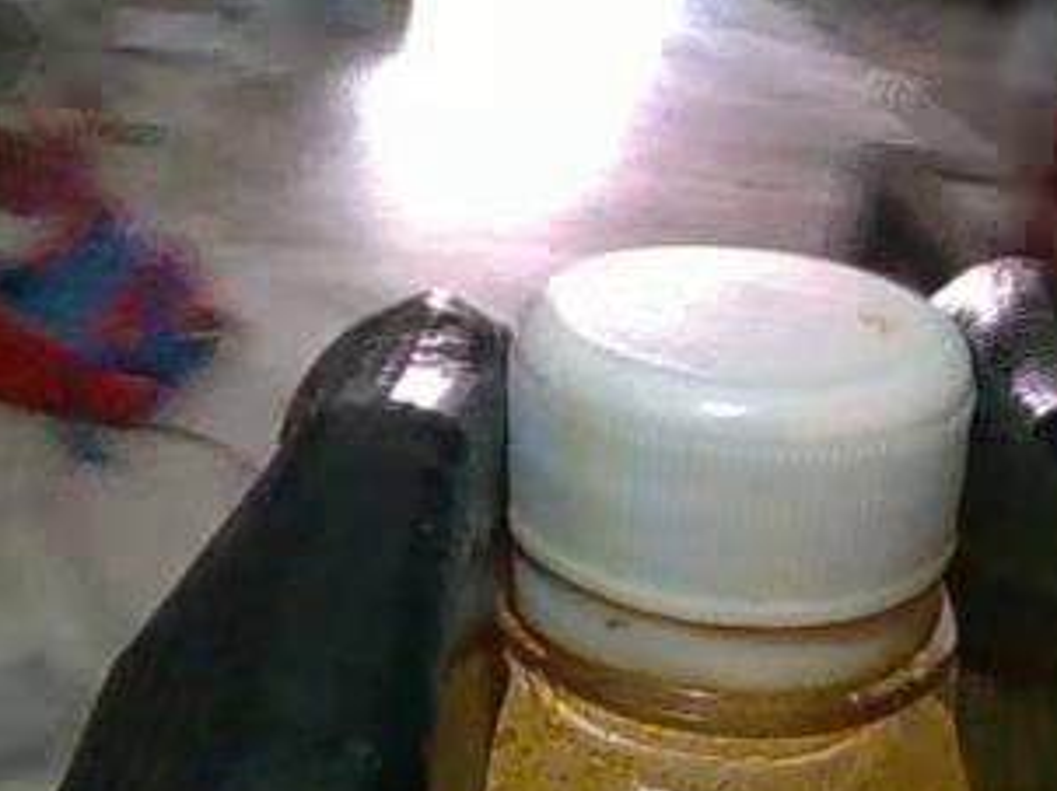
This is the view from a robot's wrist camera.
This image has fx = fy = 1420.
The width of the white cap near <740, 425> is 1 inch.
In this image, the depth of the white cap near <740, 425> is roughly 3 inches.
